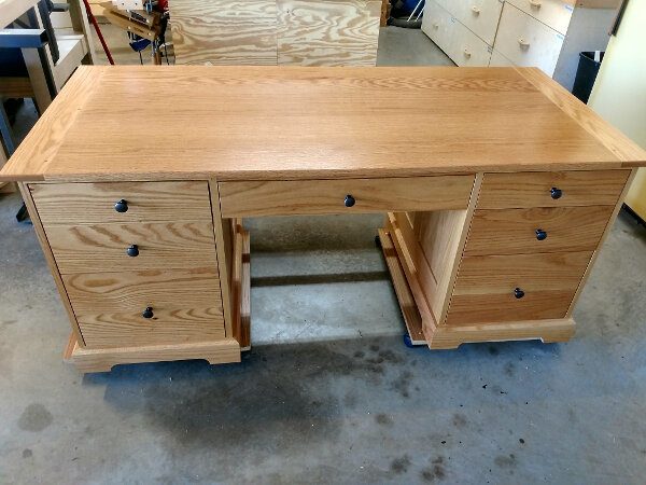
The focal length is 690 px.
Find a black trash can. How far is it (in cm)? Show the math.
Location: (586, 74)
Endpoints: (579, 98), (592, 52)
Apparent span = sqrt((592 - 579)**2 + (98 - 52)**2) = 48 px
True span ~ 22.6 cm
Distance = focal length * true span / apparent span = 690 * 22.6 / 48 = 324.9 cm
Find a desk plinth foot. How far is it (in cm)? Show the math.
Location: (149, 354)
Endpoints: (62, 356), (239, 349)
Apparent span = sqrt((239 - 62)**2 + (356 - 349)**2) = 177 px
True span ~ 51.9 cm
Distance = focal length * true span / apparent span = 690 * 51.9 / 177 = 202.3 cm
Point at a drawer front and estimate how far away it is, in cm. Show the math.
Location: (345, 195)
Endpoints: (220, 199), (469, 191)
Apparent span = sqrt((469 - 220)**2 + (199 - 191)**2) = 249 px
True span ~ 64.7 cm
Distance = focal length * true span / apparent span = 690 * 64.7 / 249 = 179.3 cm
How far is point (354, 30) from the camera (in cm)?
274.8
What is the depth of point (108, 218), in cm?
174.5
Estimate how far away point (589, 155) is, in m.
1.814
